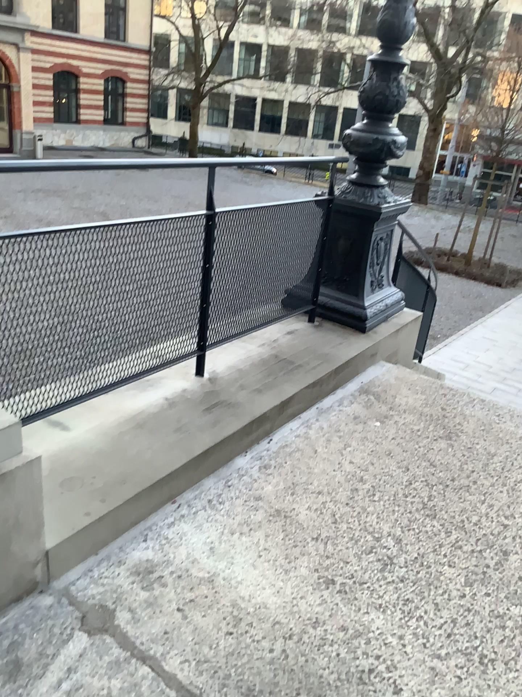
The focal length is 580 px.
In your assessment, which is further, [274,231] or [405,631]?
[274,231]

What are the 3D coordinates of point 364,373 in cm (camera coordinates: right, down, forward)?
(62, 19, 344)

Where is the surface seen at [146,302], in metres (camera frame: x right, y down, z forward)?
(-0.47, -0.16, 2.39)

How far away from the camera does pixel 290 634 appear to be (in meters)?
1.68

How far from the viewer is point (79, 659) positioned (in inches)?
60.4

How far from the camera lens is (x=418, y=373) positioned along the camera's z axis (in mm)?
3598

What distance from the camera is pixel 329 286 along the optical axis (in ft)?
11.9

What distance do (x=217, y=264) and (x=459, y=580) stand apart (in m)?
1.65

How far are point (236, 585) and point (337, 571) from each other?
35 cm

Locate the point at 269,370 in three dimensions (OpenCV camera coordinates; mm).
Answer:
(47, 152, 2980)

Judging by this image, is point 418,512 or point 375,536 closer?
point 375,536

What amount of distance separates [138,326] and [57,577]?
101cm

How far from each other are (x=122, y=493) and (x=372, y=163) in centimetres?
248

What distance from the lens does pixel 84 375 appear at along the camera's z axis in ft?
7.29

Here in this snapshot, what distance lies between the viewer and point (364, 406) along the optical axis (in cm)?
307

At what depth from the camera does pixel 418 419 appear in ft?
9.81

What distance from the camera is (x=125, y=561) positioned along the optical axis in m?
1.87

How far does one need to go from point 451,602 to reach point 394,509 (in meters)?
0.46

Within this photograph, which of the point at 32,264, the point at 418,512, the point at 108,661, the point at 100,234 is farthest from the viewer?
the point at 418,512

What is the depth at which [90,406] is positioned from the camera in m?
2.41

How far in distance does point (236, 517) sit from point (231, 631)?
50cm

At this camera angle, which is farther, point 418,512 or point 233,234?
point 233,234

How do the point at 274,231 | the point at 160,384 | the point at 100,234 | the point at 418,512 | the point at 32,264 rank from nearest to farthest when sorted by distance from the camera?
the point at 32,264 → the point at 100,234 → the point at 418,512 → the point at 160,384 → the point at 274,231
